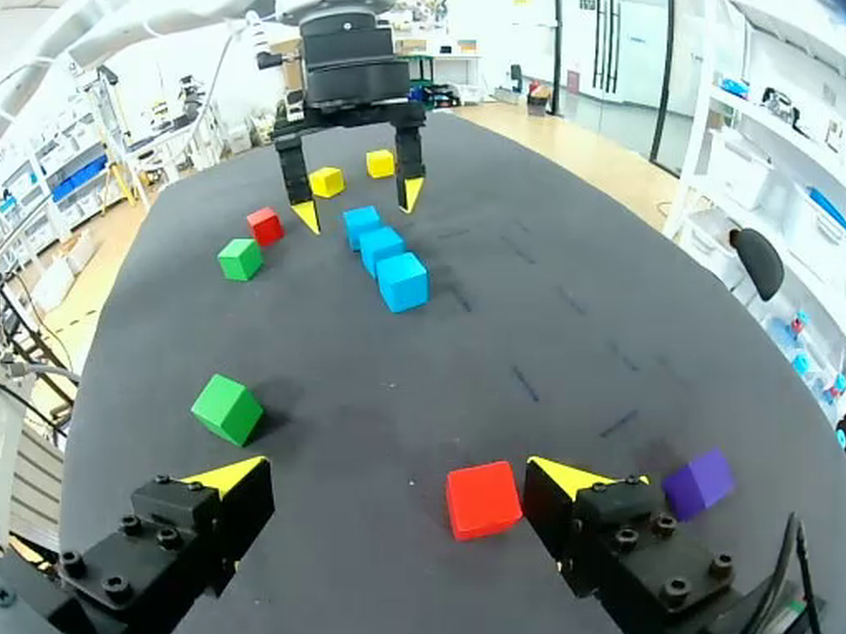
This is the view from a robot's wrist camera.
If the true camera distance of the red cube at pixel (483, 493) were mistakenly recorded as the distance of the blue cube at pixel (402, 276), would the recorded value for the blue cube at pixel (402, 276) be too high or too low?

too low

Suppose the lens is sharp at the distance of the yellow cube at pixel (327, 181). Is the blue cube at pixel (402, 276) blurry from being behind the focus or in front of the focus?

in front of the focus

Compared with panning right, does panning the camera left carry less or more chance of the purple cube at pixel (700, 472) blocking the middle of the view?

less

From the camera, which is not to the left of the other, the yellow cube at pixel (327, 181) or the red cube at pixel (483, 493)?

the red cube

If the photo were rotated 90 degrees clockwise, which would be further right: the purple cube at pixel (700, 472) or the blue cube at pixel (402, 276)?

the blue cube

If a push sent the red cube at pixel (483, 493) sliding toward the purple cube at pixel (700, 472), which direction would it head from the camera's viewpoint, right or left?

right

